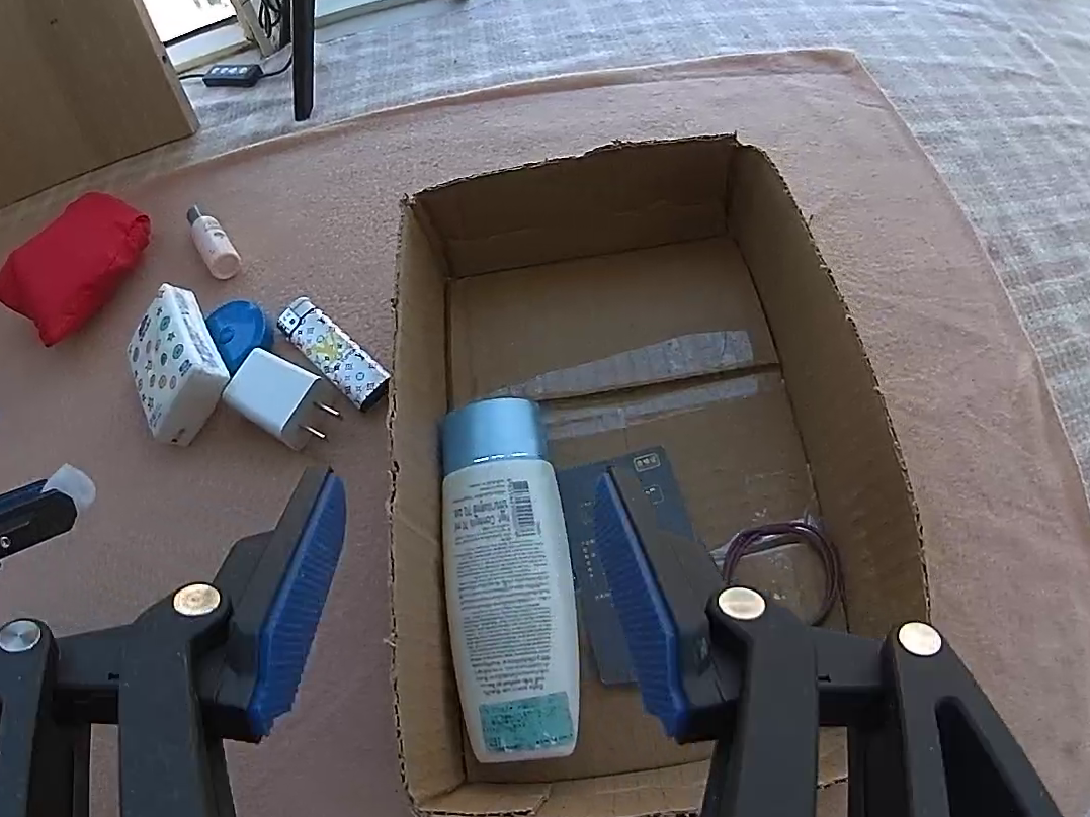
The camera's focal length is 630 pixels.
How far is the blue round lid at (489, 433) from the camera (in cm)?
25.9
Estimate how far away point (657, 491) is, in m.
0.239
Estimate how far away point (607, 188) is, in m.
0.283
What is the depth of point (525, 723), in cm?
17.8
